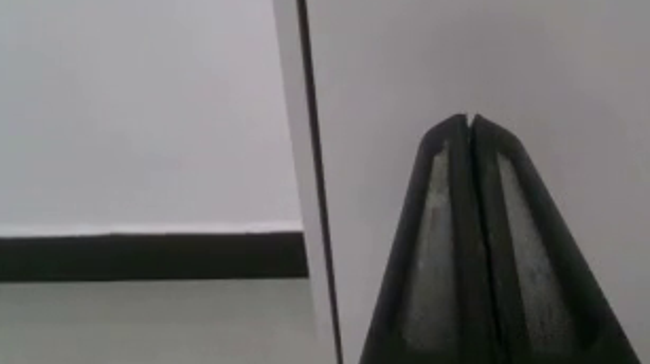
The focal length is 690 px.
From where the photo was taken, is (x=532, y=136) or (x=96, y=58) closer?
(x=532, y=136)

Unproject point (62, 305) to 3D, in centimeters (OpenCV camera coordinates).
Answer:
(-25.0, 11.9, 71.0)

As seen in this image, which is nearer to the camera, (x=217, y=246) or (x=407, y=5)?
(x=407, y=5)

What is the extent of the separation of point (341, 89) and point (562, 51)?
0.259ft

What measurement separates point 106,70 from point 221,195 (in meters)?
0.149

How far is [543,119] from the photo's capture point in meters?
0.257

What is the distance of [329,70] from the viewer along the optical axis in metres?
0.242

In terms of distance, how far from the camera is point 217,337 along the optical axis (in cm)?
66.7

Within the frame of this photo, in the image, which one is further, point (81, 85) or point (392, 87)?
point (81, 85)

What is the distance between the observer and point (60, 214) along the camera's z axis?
675 mm

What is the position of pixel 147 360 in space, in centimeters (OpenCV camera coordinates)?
(-15.9, 16.2, 65.8)

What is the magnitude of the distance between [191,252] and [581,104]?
19.62 inches

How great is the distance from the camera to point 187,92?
0.570m

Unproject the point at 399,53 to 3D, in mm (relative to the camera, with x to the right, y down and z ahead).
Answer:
(26, -44, 238)

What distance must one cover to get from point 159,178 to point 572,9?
47.2cm

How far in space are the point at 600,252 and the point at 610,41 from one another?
11.6 cm

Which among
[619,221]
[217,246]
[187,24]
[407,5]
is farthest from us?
[217,246]

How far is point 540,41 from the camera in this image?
235 mm

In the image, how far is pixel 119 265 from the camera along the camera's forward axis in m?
0.707

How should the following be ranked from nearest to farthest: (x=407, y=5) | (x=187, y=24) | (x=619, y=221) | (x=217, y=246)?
(x=407, y=5) → (x=619, y=221) → (x=187, y=24) → (x=217, y=246)

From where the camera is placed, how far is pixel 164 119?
1.939 ft

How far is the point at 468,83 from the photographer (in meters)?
0.246

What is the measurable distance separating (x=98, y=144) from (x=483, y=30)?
45.6 cm
